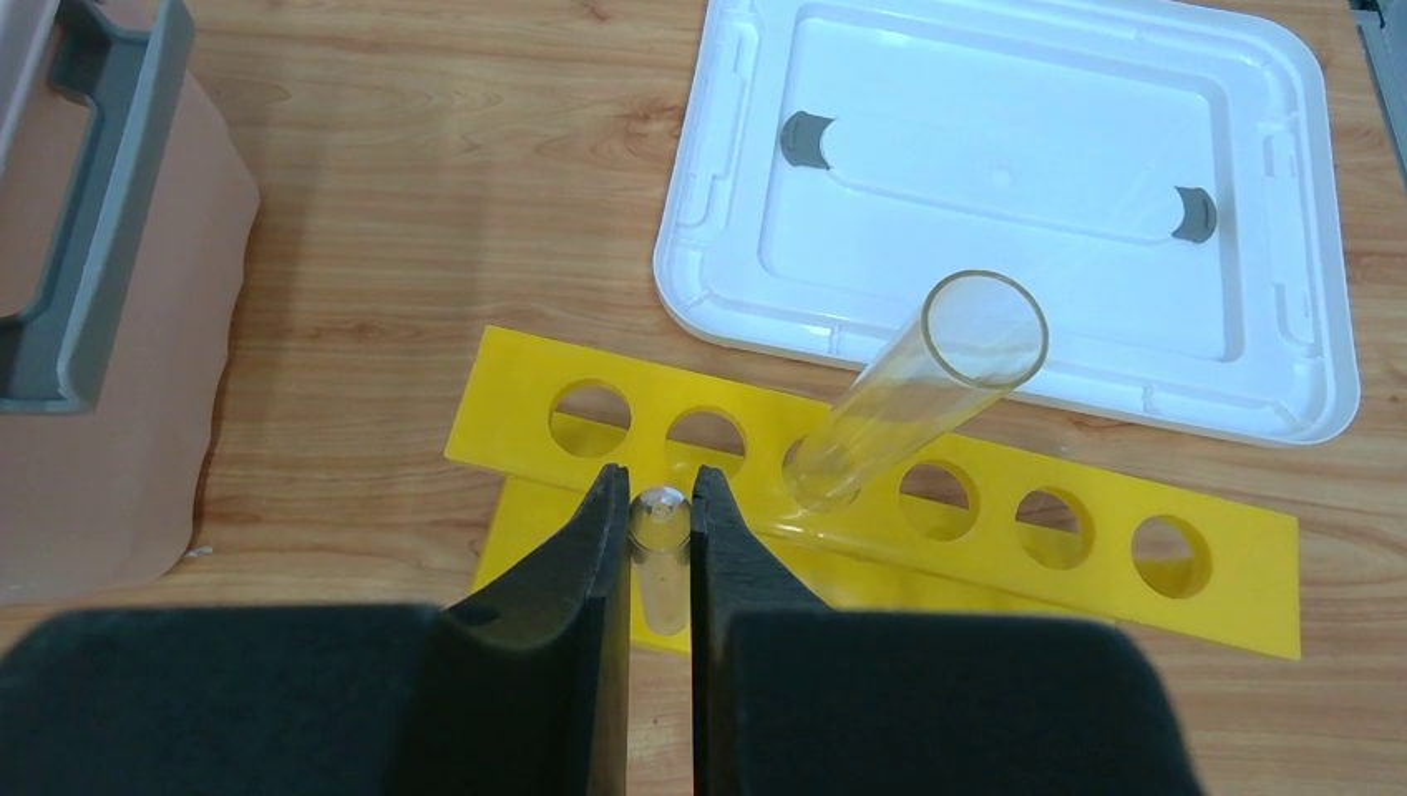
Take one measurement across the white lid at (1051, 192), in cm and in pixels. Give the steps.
Physical size: about 29.5 cm
Edge pixels: (684, 123), (1342, 247)
Apparent size = sqrt((1342 - 684)^2 + (247 - 123)^2) = 670 px
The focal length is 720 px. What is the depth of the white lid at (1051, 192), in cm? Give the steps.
Distance from the camera = focal length * physical size / apparent size = 720 * 29.5 / 670 = 31.7 cm
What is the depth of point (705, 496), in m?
0.12
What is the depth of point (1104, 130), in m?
0.34
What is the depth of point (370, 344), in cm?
28.6
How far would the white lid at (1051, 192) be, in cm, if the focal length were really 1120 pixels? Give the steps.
Distance from the camera = focal length * physical size / apparent size = 1120 * 29.5 / 670 = 49.3 cm
